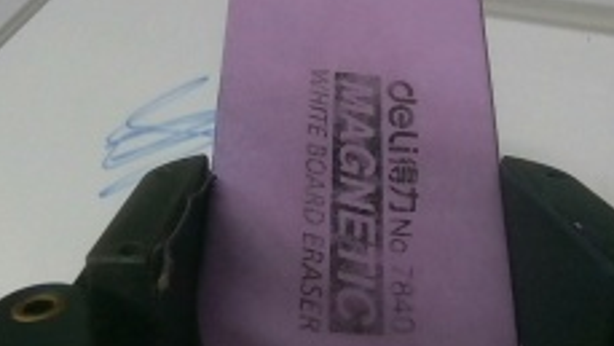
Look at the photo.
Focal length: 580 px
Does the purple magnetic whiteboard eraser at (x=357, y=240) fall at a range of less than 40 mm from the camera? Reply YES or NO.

NO

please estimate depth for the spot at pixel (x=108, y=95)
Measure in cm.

33.6

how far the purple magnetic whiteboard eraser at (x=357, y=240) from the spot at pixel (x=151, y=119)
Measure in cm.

24.5

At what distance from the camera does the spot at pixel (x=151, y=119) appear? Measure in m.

0.314

